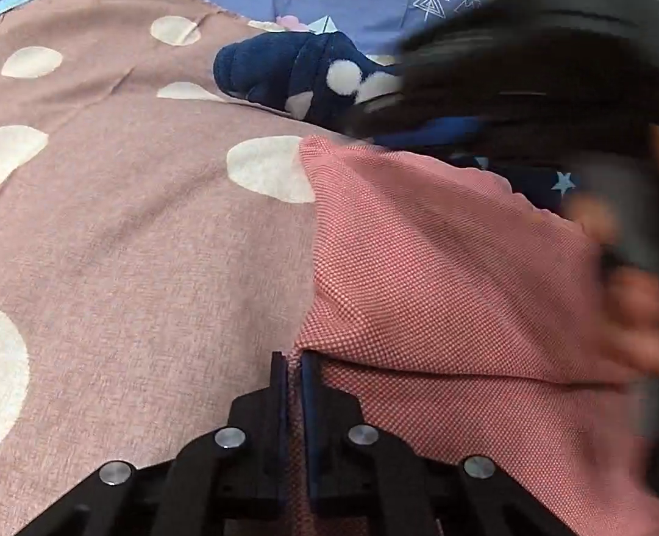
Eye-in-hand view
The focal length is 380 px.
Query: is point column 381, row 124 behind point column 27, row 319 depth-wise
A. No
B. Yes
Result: B
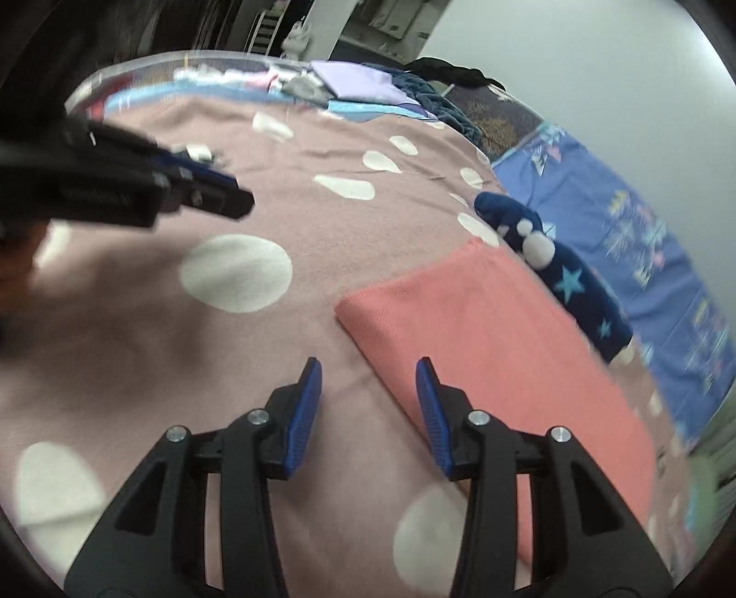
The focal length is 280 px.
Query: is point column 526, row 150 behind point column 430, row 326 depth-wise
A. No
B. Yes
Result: B
